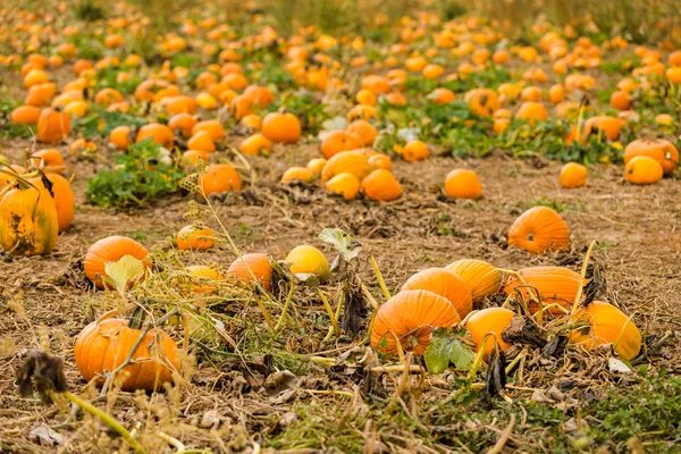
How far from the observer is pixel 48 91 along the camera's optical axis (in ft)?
29.8

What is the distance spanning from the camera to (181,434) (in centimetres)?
268

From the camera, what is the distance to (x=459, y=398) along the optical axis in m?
2.88

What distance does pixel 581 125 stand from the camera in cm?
732

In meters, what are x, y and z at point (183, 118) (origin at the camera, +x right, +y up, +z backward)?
(-1.33, 0.92, -7.37)

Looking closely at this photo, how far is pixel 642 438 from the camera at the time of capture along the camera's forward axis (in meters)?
2.69

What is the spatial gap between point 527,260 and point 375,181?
1.55 meters

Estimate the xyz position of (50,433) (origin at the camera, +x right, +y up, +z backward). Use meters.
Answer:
(-0.91, -0.65, -2.74)

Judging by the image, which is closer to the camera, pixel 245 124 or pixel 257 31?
pixel 245 124

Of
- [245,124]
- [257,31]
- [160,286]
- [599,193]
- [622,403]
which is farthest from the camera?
[257,31]

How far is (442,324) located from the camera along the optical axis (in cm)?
323

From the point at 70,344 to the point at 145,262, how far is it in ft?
2.33

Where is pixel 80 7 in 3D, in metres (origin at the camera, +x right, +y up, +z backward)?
(-4.43, 3.74, -14.78)

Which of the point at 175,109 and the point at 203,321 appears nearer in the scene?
the point at 203,321

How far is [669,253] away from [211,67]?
7063 mm

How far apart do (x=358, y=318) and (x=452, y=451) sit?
2.99 ft

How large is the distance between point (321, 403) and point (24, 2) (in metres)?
13.1

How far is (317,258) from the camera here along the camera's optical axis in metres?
4.14

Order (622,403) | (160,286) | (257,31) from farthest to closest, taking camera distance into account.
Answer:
(257,31) → (160,286) → (622,403)

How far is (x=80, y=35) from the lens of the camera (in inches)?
526

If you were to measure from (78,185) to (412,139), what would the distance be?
2.75 metres

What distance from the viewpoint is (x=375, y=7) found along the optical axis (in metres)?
14.7

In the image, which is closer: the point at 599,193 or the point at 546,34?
the point at 599,193
